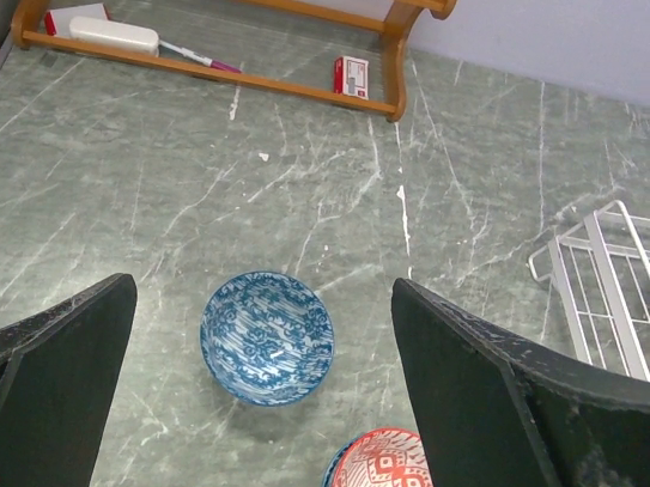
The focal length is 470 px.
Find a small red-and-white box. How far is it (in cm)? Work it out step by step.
Location: (351, 69)
Edges: (334, 77), (368, 77)
Span in the image = 368 - 334 = 34 px
True span ~ 4.6 cm
Distance from the camera = focal length * true span / span in the image = 470 * 4.6 / 34 = 63.6 cm
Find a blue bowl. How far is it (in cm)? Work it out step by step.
Location: (265, 327)
Edges: (266, 272), (266, 406)
Span in the image = 406 - 272 = 134 px
True span ~ 11.7 cm
Distance from the camera = focal length * true span / span in the image = 470 * 11.7 / 134 = 41.0 cm
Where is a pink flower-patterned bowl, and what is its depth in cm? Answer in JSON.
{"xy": [382, 473], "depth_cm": 39.7}
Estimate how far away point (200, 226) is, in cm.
50.4
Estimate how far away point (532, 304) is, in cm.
55.0
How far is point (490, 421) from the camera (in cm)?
8.3
